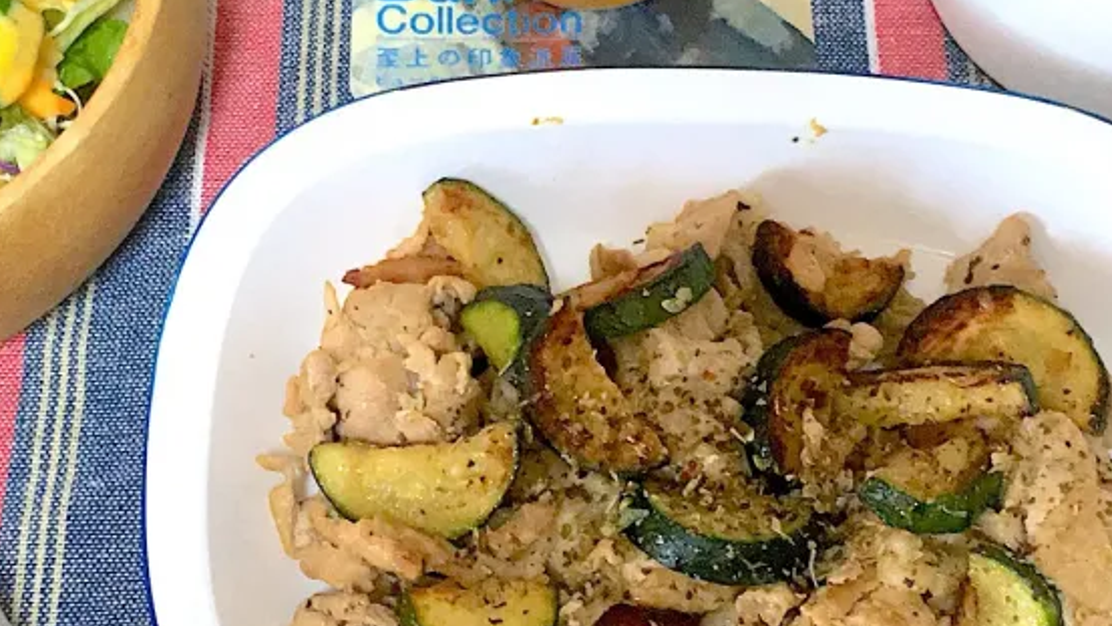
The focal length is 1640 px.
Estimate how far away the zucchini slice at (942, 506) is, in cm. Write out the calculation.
Edge pixels: (859, 498), (1001, 491)
Real span: about 3.0 cm
Span in pixels = sqrt((1001 - 859)^2 + (498 - 491)^2) = 142 px
Depth = focal length * real span / span in pixels = 1640 * 3.0 / 142 = 34.6 cm
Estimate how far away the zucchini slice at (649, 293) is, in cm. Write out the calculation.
Edge pixels: (591, 338), (714, 261)
Real span: about 3.2 cm
Span in pixels = sqrt((714 - 591)^2 + (338 - 261)^2) = 145 px
Depth = focal length * real span / span in pixels = 1640 * 3.2 / 145 = 36.2 cm
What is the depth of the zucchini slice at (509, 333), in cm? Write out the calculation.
Edge pixels: (544, 288), (491, 368)
Real span: about 2.2 cm
Span in pixels = sqrt((544 - 491)^2 + (368 - 288)^2) = 96 px
Depth = focal length * real span / span in pixels = 1640 * 2.2 / 96 = 37.6 cm
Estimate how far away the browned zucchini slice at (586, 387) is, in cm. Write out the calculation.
Edge pixels: (554, 311), (653, 468)
Real span: about 4.0 cm
Span in pixels = sqrt((653 - 554)^2 + (468 - 311)^2) = 186 px
Depth = focal length * real span / span in pixels = 1640 * 4.0 / 186 = 35.3 cm
